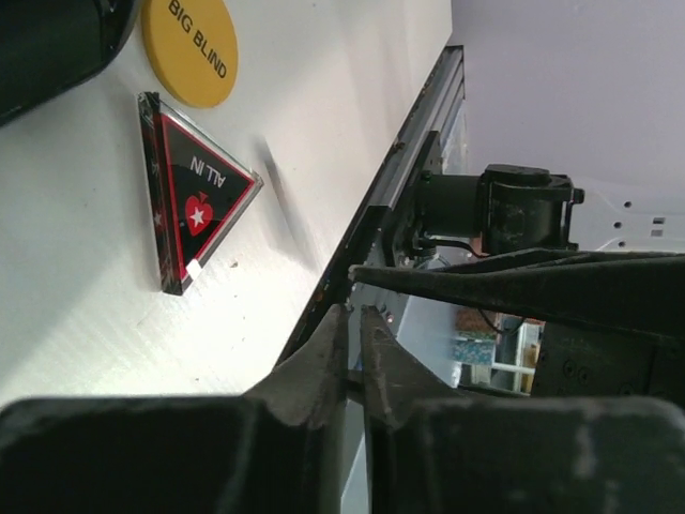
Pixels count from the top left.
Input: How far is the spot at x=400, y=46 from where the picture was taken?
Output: Roughly 407 mm.
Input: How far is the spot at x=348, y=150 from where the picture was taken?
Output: Roughly 321 mm.
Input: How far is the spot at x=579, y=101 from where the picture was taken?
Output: Roughly 643 mm.
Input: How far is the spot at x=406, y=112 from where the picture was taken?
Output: Roughly 440 mm.
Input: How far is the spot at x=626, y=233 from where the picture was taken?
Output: Roughly 382 mm.
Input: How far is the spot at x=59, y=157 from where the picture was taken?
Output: Roughly 132 mm.
